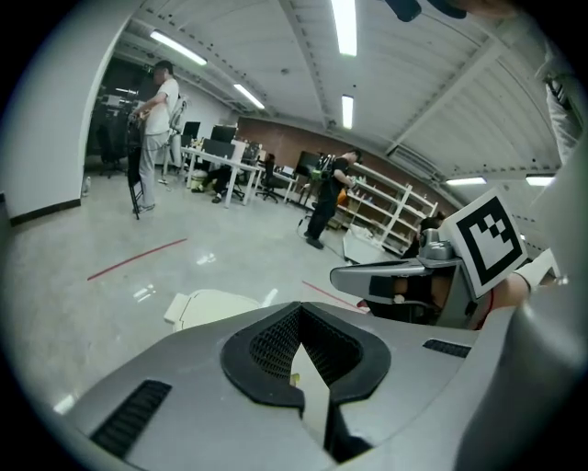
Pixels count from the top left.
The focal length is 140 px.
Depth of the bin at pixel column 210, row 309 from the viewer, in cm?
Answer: 35.8
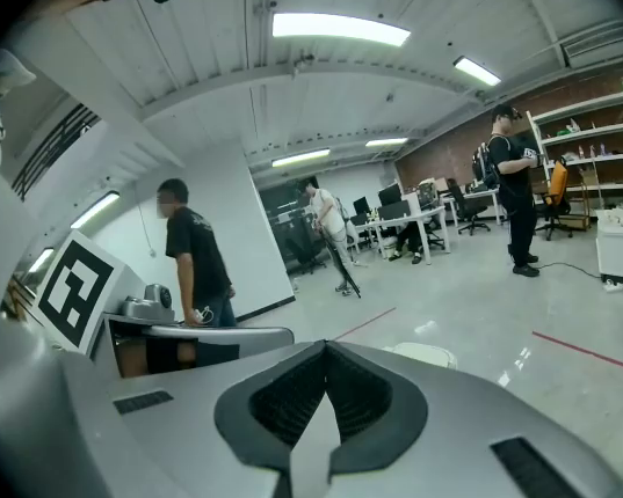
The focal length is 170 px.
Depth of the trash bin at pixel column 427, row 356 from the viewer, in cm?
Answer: 51.4
